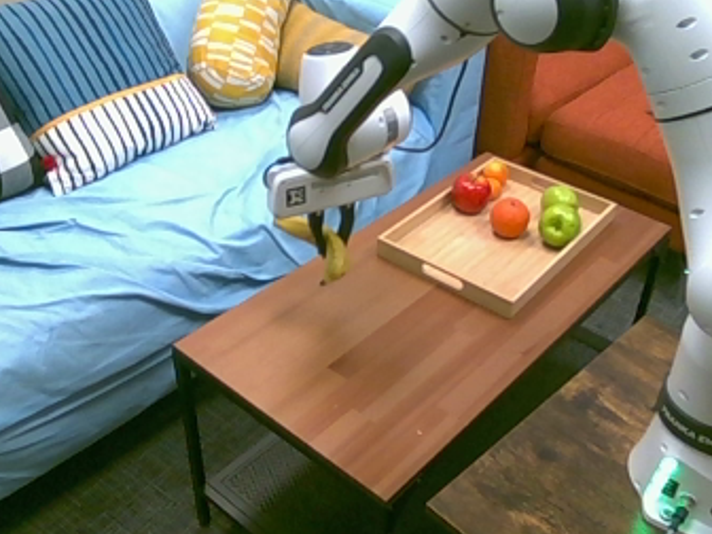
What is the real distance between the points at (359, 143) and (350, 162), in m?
0.03
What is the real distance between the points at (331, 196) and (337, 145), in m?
0.23
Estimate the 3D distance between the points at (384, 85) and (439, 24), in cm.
9.5
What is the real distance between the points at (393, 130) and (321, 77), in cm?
12.4
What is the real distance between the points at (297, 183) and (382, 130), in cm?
19.0
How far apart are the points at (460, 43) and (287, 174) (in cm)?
37.9
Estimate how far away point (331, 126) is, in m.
1.04
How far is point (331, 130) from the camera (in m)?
1.05
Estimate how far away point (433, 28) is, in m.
0.94
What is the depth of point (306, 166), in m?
1.10
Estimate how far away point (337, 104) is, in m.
1.03
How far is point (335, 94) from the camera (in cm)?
102.3
